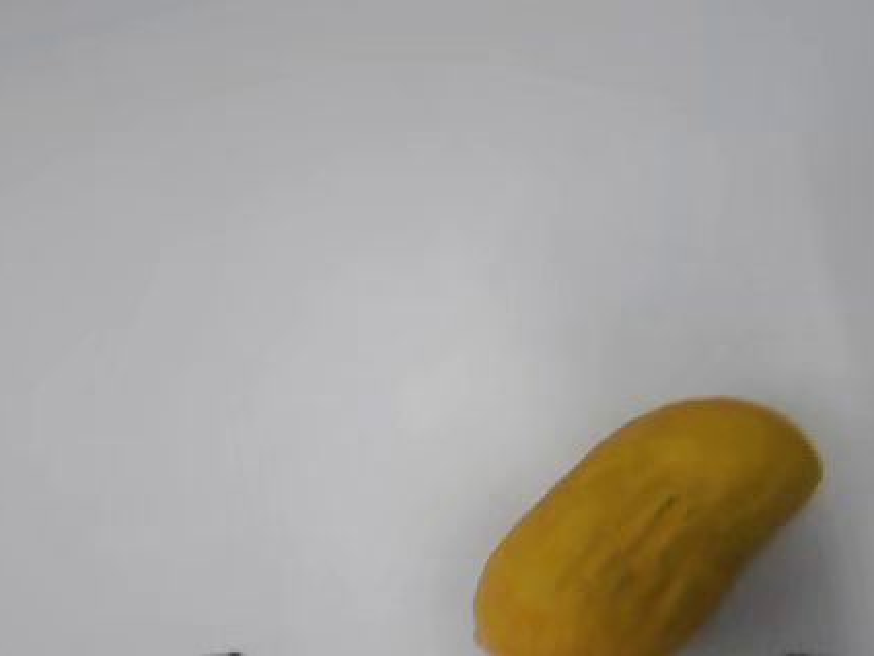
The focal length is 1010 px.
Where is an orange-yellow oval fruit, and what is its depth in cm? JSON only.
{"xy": [648, 539], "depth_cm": 28.3}
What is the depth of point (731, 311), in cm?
33.3
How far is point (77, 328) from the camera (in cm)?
35.1
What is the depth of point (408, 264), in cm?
34.2
